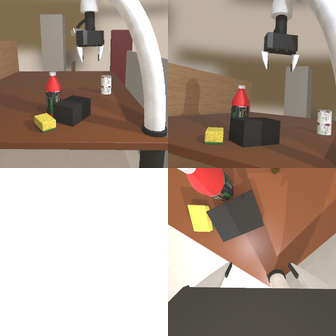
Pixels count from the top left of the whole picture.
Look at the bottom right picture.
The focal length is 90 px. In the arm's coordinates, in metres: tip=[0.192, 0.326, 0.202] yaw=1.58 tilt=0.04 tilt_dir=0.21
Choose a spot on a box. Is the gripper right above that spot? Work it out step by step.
Box: pixel (236, 216)
Spot straight below the gripper: (255, 230)
Offset right in the picture ~ -0.061 m
Offset up in the picture ~ 0.056 m
Picture right, in the arm's axes = (cos(yaw), sin(yaw)) = (cos(1.58), sin(1.58)) = (-0.009, 1.000)
Picture up, in the arm's axes = (-sin(yaw), cos(yaw)) = (-1.000, -0.009)
Move = offset right * picture right + offset up * picture up = -0.061 * (-0.009, 1.000) + 0.056 * (-1.000, -0.009) = (-0.055, -0.062) m
Target = tip + move = (0.192, 0.326) + (-0.055, -0.062) = (0.137, 0.264) m
Length of the move = sqrt((-0.055)**2 + (-0.062)**2) = 0.083 m
Lined up (within 0.02 m)? 0.083 >= 0.02, so no
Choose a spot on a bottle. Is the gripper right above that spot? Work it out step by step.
Bottle: pixel (210, 182)
Spot straight below the gripper: (255, 230)
Offset right in the picture ~ -0.093 m
Offset up in the picture ~ 0.120 m
Picture right, in the arm's axes = (cos(yaw), sin(yaw)) = (cos(1.58), sin(1.58)) = (-0.009, 1.000)
Picture up, in the arm's axes = (-sin(yaw), cos(yaw)) = (-1.000, -0.009)
Move = offset right * picture right + offset up * picture up = -0.093 * (-0.009, 1.000) + 0.120 * (-1.000, -0.009) = (-0.119, -0.094) m
Target = tip + move = (0.192, 0.326) + (-0.119, -0.094) = (0.073, 0.232) m
Length of the move = sqrt((-0.119)**2 + (-0.094)**2) = 0.152 m
Lined up (within 0.02 m)? 0.152 >= 0.02, so no
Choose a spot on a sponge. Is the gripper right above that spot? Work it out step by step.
Sponge: pixel (200, 218)
Spot straight below the gripper: (255, 230)
Offset right in the picture ~ -0.195 m
Offset up in the picture ~ 0.048 m
Picture right, in the arm's axes = (cos(yaw), sin(yaw)) = (cos(1.58), sin(1.58)) = (-0.009, 1.000)
Picture up, in the arm's axes = (-sin(yaw), cos(yaw)) = (-1.000, -0.009)
Move = offset right * picture right + offset up * picture up = -0.195 * (-0.009, 1.000) + 0.048 * (-1.000, -0.009) = (-0.046, -0.195) m
Target = tip + move = (0.192, 0.326) + (-0.046, -0.195) = (0.146, 0.131) m
Length of the move = sqrt((-0.046)**2 + (-0.195)**2) = 0.200 m
Lined up (within 0.02 m)? 0.200 >= 0.02, so no
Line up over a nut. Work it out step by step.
Nut: pixel (275, 171)
Spot straight below the gripper: (255, 230)
Offset right in the picture ~ 0.056 m
Offset up in the picture ~ 0.183 m
Picture right, in the arm's axes = (cos(yaw), sin(yaw)) = (cos(1.58), sin(1.58)) = (-0.009, 1.000)
Picture up, in the arm's axes = (-sin(yaw), cos(yaw)) = (-1.000, -0.009)
Move = offset right * picture right + offset up * picture up = 0.056 * (-0.009, 1.000) + 0.183 * (-1.000, -0.009) = (-0.184, 0.054) m
Target = tip + move = (0.192, 0.326) + (-0.184, 0.054) = (0.008, 0.380) m
Length of the move = sqrt((-0.184)**2 + 0.054**2) = 0.192 m
Already lined up (within 0.02 m)? 0.192 >= 0.02, so no
